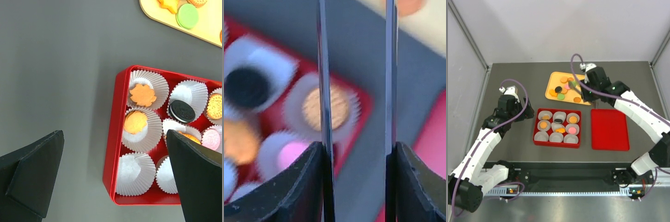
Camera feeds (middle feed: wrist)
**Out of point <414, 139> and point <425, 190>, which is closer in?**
point <425, 190>

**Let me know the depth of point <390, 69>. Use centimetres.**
roughly 34.2 centimetres

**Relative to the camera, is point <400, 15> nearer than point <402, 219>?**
no

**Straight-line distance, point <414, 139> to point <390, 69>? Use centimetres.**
roughly 8.0 centimetres

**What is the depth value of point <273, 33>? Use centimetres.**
roughly 36.0 centimetres

